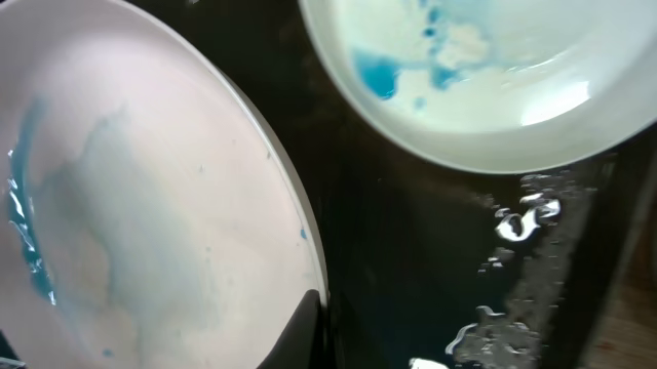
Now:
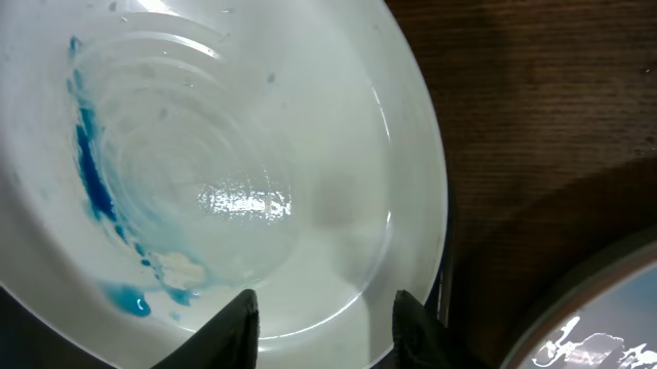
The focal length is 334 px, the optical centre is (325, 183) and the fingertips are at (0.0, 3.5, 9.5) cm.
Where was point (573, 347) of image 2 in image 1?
out of view
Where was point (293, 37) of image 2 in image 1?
out of view
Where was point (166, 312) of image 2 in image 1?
[412, 96]
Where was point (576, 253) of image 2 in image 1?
out of view
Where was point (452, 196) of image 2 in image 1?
out of view
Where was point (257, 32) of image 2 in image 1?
out of view
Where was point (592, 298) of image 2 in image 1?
out of view
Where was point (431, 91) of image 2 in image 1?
out of view
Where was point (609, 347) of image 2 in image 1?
out of view
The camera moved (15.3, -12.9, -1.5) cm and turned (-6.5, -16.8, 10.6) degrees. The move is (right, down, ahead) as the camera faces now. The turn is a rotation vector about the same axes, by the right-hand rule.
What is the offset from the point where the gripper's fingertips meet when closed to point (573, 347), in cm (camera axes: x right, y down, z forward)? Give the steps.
In image 1: out of view, so can't triangulate
Depth ≈ 11.6 cm
Right of the camera = (x - centre x) * depth / focal length = (573 - 325) * 11.6 / 334 = 8.6 cm
Down from the camera = (y - centre y) * depth / focal length = (347 - 183) * 11.6 / 334 = 5.7 cm
From the fingertips = (right, down, depth) - fingertips = (8.6, 5.7, 11.6) - (0.0, 3.5, 9.5) = (8.6, 2.2, 2.1) cm
If I closed now, would that point be between the fingertips? no
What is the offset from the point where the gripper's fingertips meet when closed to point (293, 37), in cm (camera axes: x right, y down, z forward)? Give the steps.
In image 1: out of view, so can't triangulate
Depth ≈ 10.9 cm
Right of the camera = (x - centre x) * depth / focal length = (293 - 325) * 10.9 / 334 = -1.0 cm
Down from the camera = (y - centre y) * depth / focal length = (37 - 183) * 10.9 / 334 = -4.8 cm
From the fingertips = (right, down, depth) - fingertips = (-1.0, -4.8, 10.9) - (0.0, 3.5, 9.5) = (-1.0, -8.3, 1.4) cm
If I closed now, would that point be between the fingertips? no
